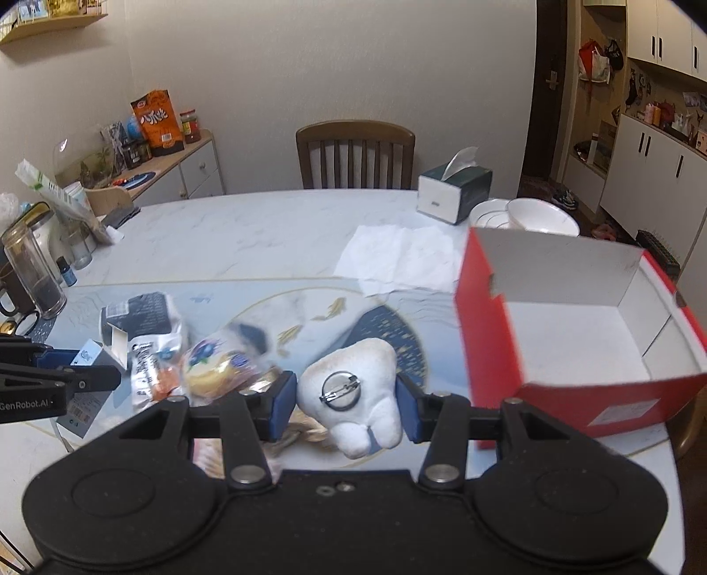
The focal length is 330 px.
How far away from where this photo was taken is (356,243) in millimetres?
513

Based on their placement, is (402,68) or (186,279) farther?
(402,68)

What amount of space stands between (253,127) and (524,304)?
46.79 inches

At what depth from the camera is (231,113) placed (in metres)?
1.099

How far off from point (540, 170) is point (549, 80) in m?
0.920

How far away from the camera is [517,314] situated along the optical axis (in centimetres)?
38.3

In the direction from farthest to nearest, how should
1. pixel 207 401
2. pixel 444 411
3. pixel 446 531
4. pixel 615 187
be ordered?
pixel 615 187 > pixel 207 401 > pixel 444 411 > pixel 446 531

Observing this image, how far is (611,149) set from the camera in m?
1.705

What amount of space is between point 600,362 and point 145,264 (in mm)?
722

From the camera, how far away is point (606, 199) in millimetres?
1848

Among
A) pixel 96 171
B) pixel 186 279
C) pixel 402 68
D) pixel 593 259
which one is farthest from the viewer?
pixel 402 68

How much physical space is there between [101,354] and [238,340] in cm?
14.6

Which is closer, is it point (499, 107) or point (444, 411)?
point (444, 411)

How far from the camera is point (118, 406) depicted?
0.993ft

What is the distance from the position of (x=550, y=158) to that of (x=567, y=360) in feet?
10.202

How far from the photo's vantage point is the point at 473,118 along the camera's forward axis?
1.071 meters

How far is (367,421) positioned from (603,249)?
395 mm

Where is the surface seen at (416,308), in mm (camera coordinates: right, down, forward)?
(87, 8, 404)

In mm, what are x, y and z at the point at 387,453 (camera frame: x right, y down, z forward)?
(36, 134, 270)

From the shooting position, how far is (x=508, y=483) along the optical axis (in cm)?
5.0

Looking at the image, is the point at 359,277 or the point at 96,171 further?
the point at 96,171

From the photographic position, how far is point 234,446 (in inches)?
2.57

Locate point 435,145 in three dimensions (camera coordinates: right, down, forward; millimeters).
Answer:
(350, -619, 1163)
